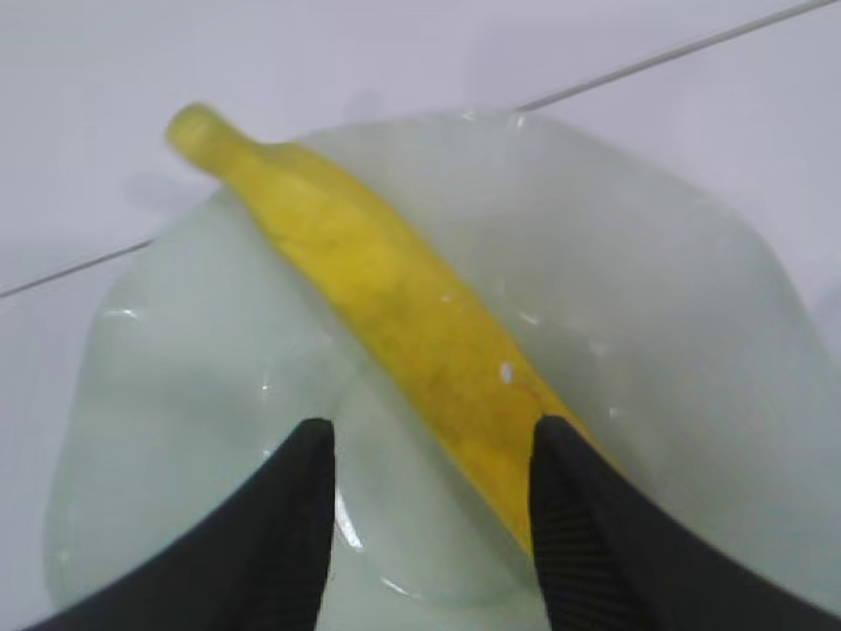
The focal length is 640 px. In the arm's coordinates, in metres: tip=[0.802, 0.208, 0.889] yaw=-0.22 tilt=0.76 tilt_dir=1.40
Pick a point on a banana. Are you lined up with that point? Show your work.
Banana: at (393, 309)
Spot straight below the gripper: (443, 510)
Gap right in the picture ≈ -0.014 m
Gap up in the picture ≈ 0.054 m
Picture right, in the arm's axes = (cos(yaw), sin(yaw)) = (cos(-0.22), sin(-0.22)) = (0.976, -0.218)
Picture up, in the arm's axes = (-sin(yaw), cos(yaw)) = (0.218, 0.976)
Move = gap right · picture right + gap up · picture up = -0.014 · (0.976, -0.218) + 0.054 · (0.218, 0.976) = (-0.002, 0.056) m
Target = tip + move = (0.802, 0.208) + (-0.002, 0.056) = (0.800, 0.264) m
Distance to move = √((-0.002)² + 0.056²) = 0.056 m
Lined up (within 0.02 m)? 0.056 ≥ 0.02, so no
